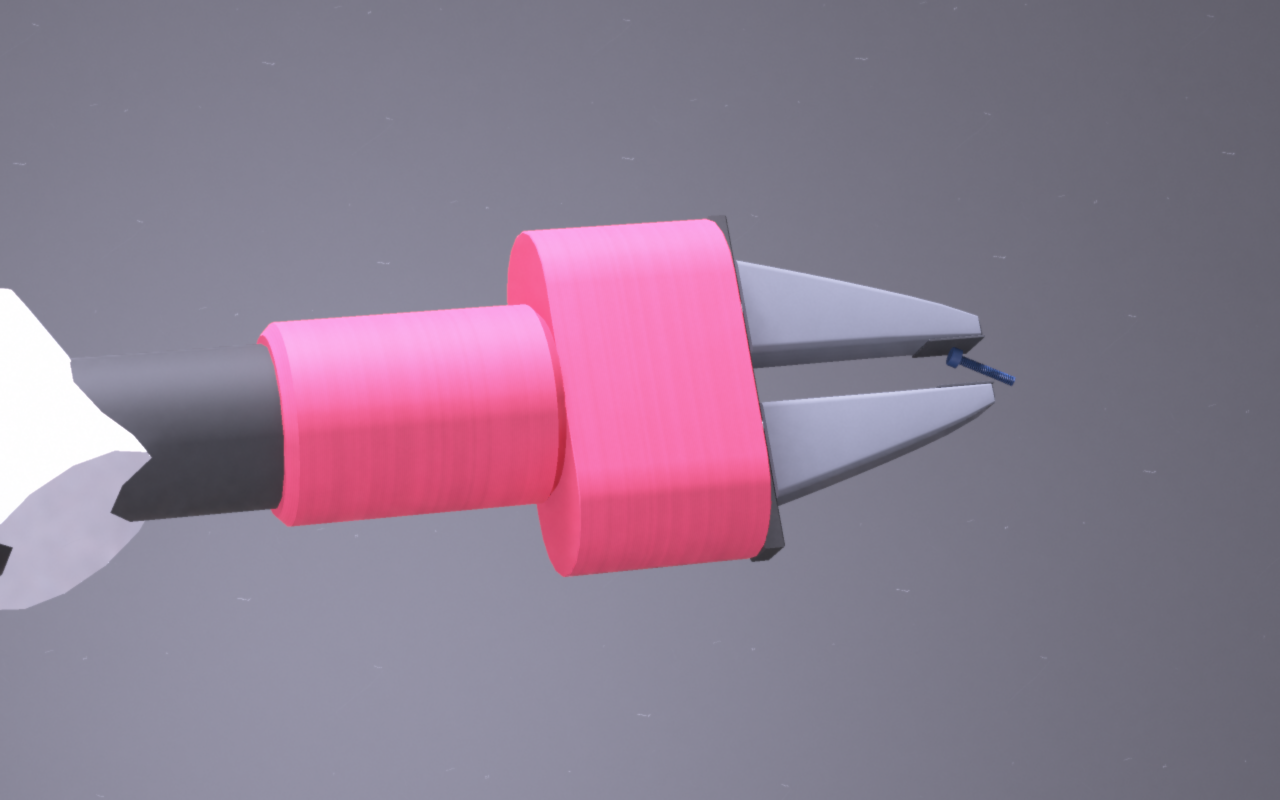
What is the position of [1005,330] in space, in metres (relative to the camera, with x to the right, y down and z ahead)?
(0.230, -0.044, 1.853)

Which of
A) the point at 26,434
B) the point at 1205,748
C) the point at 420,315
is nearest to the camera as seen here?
the point at 26,434

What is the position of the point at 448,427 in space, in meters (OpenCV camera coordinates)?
(-0.050, 0.007, 0.769)

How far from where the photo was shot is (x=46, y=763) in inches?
66.68

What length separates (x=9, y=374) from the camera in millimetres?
743

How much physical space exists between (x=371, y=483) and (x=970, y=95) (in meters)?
1.23

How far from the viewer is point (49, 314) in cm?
184.4

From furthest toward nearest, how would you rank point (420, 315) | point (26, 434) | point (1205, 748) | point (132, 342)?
point (132, 342) > point (1205, 748) > point (420, 315) > point (26, 434)

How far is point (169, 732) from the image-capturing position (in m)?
1.71

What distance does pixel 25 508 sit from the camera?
28.70 inches

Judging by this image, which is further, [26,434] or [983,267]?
[983,267]

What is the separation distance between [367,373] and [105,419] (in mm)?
68

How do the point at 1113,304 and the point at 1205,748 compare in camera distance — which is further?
the point at 1113,304

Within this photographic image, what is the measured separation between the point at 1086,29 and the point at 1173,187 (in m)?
0.14

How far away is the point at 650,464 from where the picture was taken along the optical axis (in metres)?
0.78

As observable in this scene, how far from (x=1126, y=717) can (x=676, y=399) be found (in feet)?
3.25

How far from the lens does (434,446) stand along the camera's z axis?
30.29 inches

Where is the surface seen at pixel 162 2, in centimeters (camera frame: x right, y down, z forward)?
(-31.9, -26.6, 196.7)

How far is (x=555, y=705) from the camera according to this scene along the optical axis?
5.638 feet

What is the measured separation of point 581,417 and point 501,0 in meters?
1.23

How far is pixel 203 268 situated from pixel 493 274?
0.18 m

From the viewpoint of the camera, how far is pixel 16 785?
5.533ft
